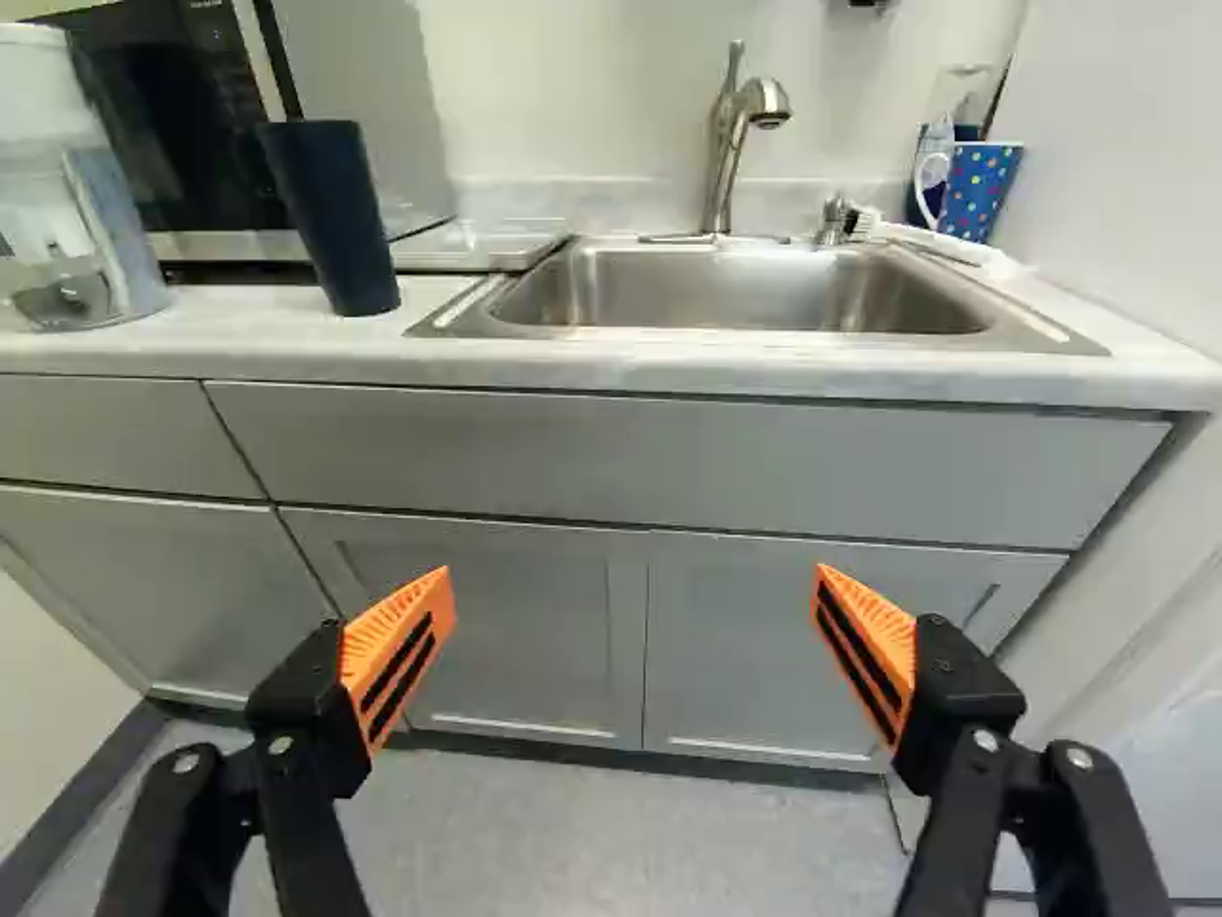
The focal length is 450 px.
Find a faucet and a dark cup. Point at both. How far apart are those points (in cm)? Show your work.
Faucet: at (726, 144), depth ~ 61.6 cm
Dark cup: at (335, 214), depth ~ 39.4 cm
Gap in the image plane ~ 45.7 cm
Depth gap = 61.6 - 39.4 = 22.2 cm
Total distance = sqrt(gap in the image plane**2 + depth gap**2) = sqrt(45.7**2 + 22.2**2) = 50.8 cm
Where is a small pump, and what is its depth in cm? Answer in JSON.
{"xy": [835, 218], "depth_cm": 69.6}
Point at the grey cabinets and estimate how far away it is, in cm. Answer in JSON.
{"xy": [526, 612], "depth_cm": 56.5}
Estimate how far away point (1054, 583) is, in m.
0.476
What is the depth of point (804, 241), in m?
0.720
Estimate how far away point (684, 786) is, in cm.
78.4
